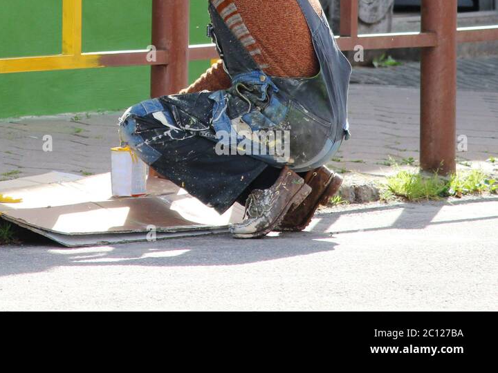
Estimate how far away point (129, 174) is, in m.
12.141
